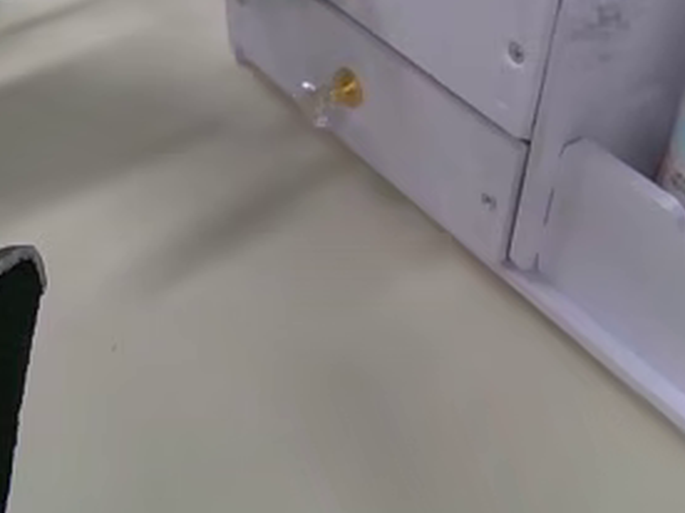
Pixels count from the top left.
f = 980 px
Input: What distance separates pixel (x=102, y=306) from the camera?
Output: 311 mm
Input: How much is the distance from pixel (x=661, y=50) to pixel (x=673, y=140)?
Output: 29 mm
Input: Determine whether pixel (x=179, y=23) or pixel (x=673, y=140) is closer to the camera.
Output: pixel (x=673, y=140)
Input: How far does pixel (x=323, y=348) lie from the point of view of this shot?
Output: 305 mm
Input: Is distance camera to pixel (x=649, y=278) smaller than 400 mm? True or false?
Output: true
